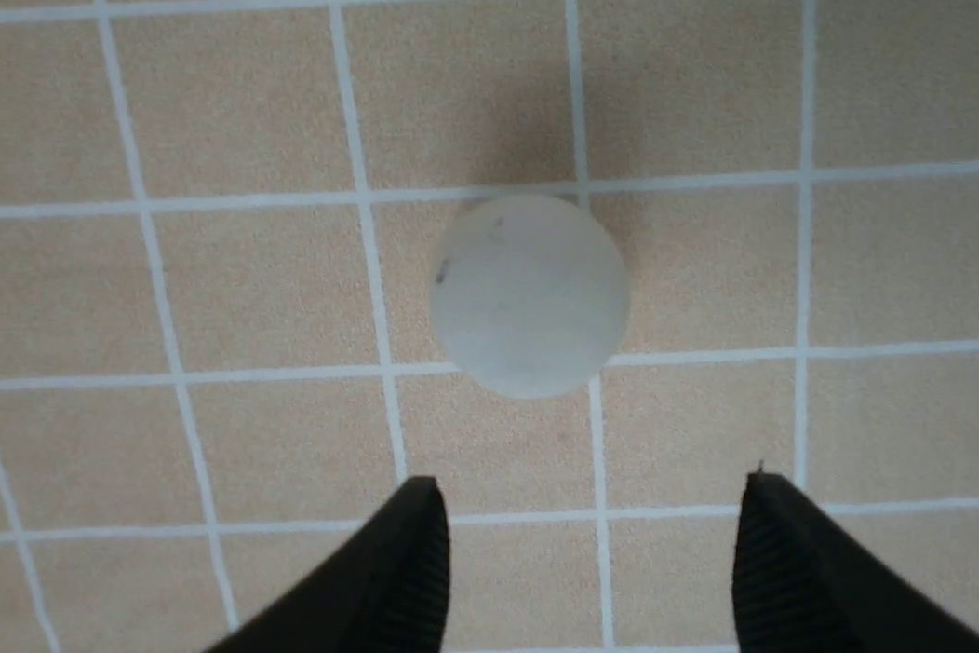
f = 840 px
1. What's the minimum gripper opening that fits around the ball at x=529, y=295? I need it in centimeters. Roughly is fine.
roughly 4 cm
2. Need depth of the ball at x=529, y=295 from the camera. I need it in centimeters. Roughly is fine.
roughly 16 cm
